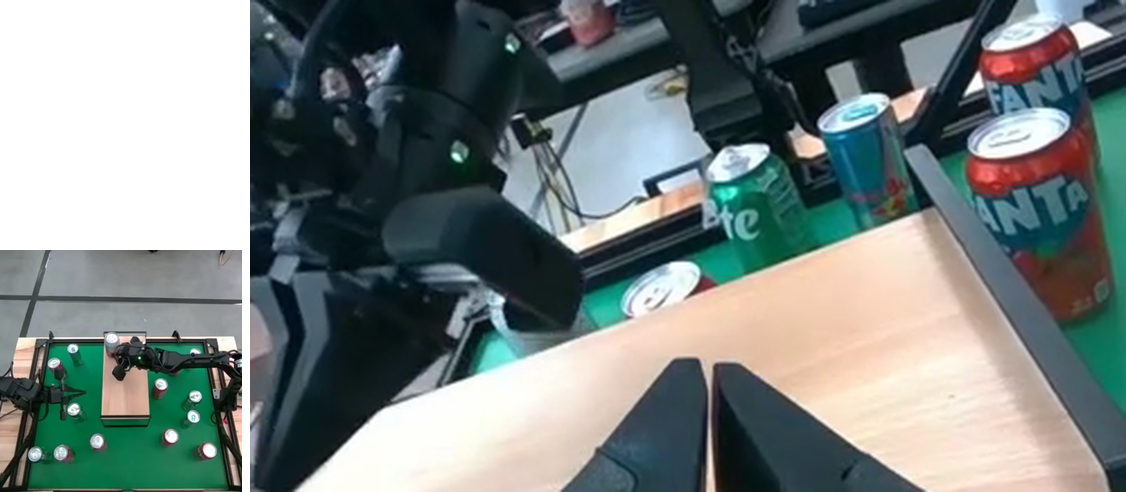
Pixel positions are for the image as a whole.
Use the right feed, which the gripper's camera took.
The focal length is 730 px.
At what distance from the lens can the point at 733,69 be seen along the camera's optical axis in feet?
2.108

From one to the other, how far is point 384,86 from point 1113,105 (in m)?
0.619

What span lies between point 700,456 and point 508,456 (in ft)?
0.936

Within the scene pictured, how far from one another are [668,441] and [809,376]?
0.228 meters

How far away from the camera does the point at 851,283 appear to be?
33.8 centimetres

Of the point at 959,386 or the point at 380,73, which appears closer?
the point at 959,386

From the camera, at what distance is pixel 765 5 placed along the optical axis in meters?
1.116

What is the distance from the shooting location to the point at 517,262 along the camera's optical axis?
225 mm

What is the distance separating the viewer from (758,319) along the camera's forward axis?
345 mm

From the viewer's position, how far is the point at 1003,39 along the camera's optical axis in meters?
0.560

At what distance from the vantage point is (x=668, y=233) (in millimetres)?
798

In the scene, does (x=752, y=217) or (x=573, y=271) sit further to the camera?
(x=752, y=217)

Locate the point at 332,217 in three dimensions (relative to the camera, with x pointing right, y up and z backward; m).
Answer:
(-0.129, 0.010, -0.256)

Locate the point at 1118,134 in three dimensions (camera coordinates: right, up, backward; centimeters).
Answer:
(35.1, 9.1, -62.1)

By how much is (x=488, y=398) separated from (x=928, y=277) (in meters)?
0.230

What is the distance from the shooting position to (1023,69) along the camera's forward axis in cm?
53.9

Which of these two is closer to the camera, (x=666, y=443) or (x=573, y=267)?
(x=666, y=443)

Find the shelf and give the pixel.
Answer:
(815, 393)
